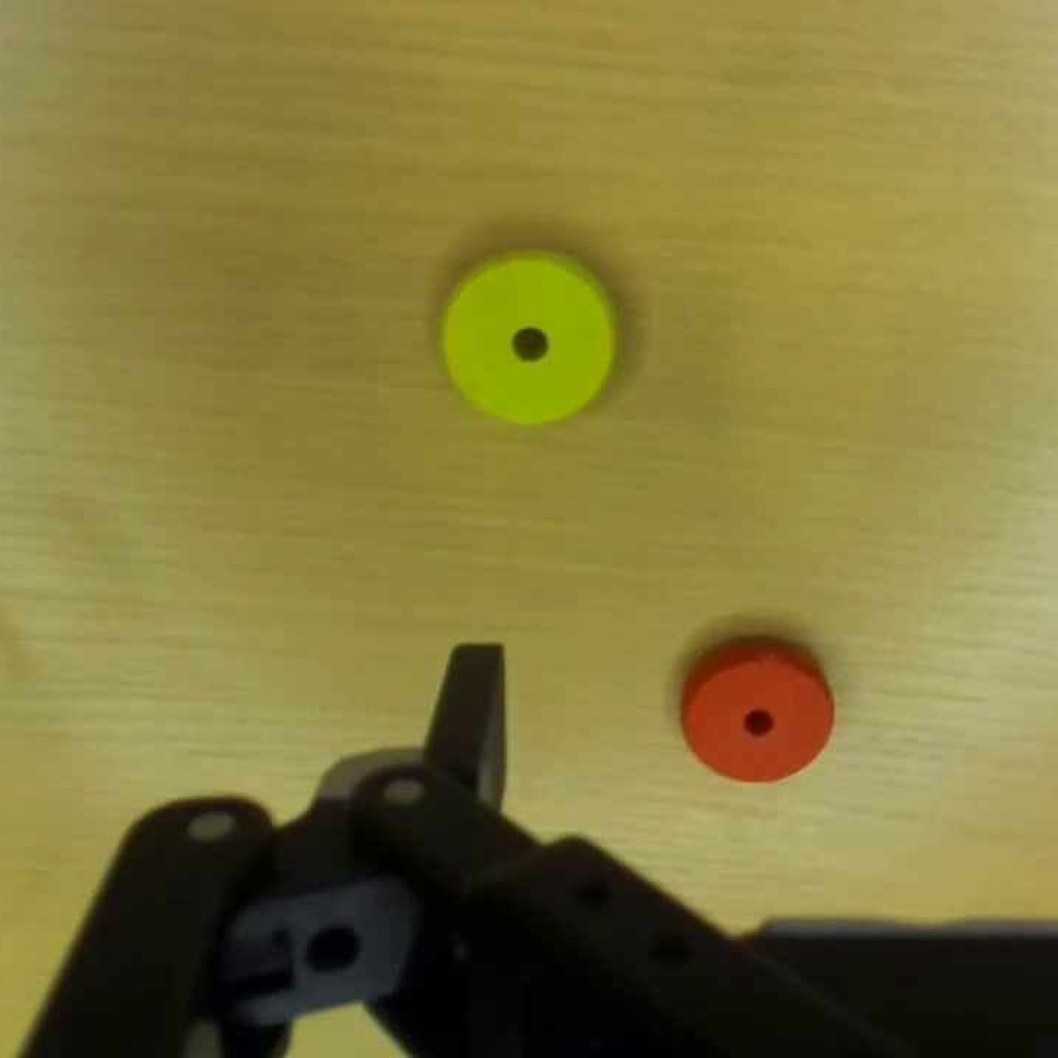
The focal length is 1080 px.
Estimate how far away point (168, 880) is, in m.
0.099
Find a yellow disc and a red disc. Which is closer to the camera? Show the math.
Yellow disc: pixel (491, 341), depth ≈ 22.5 cm
Red disc: pixel (733, 720), depth ≈ 26.4 cm
Compare the depths: 22.5 < 26.4
Closer: yellow disc
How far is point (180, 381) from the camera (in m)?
0.241
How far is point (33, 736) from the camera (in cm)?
28.4
